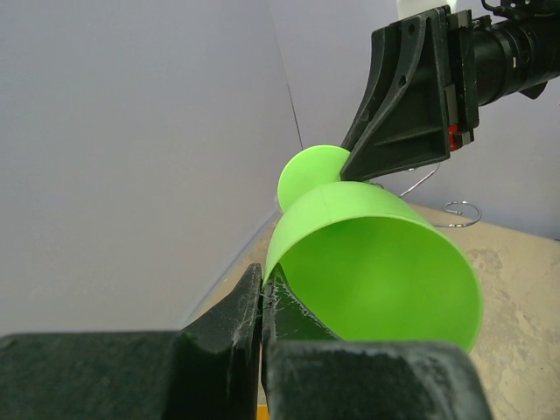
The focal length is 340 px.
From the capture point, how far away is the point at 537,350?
585mm

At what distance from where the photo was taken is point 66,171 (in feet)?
1.68

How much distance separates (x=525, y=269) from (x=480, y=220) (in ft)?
0.55

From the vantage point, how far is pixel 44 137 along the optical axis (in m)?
0.47

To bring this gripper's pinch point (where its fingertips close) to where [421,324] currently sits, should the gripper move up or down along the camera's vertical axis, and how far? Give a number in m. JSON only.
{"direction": "down", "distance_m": 0.025}

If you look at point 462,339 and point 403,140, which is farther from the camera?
point 403,140

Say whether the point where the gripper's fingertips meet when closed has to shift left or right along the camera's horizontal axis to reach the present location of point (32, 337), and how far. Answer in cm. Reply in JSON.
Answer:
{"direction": "left", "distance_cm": 1.7}

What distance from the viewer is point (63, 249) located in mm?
534

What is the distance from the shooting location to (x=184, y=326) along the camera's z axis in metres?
0.78

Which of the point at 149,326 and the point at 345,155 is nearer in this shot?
the point at 345,155

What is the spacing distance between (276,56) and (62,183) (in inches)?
22.16

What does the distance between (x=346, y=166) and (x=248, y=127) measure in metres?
0.59

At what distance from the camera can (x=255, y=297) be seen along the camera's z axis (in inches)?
4.06

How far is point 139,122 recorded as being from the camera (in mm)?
586

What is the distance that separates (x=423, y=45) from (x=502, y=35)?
0.07 m

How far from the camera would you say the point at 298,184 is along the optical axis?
27.3cm

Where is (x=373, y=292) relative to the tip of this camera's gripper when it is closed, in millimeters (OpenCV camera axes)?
(54, 16, 27)

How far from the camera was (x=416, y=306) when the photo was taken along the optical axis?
157mm

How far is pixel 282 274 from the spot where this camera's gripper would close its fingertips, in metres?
0.02

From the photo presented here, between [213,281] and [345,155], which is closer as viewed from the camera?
[345,155]

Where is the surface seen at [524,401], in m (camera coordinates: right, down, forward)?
(0.385, 0.302, 0.540)

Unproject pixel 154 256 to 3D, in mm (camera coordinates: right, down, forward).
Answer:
(-261, 88, 683)

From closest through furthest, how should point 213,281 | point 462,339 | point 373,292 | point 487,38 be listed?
point 462,339
point 373,292
point 487,38
point 213,281

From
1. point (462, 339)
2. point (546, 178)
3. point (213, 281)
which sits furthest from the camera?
point (213, 281)

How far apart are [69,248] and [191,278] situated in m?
0.29

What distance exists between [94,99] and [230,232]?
434 mm

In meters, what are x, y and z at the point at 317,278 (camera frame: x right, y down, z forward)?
(0.018, 0.035, 0.184)
